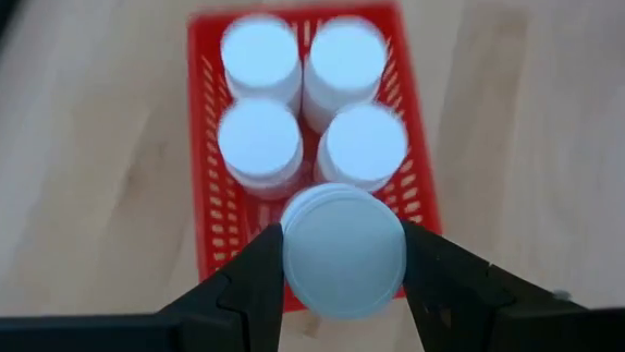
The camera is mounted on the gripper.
Query: Please tell me the depth of pixel (354, 210) as seen from the camera. Use cm.
Result: 9.9
Query: Please tell me the depth of pixel (254, 80) as seen from the camera. Use cm.
Result: 16.0
Query: Please tell me the depth of the basket at (213, 258) as seen from the camera. Use cm.
Result: 16.5
Query: Please tell me the depth of pixel (31, 256) as seen from the camera. Use cm.
Result: 20.7
Query: Please tell me the depth of pixel (159, 195) as seen from the camera. Use cm.
Result: 21.9
Query: Please tell me the depth of pixel (187, 185) as seen from the camera. Use cm.
Result: 22.1
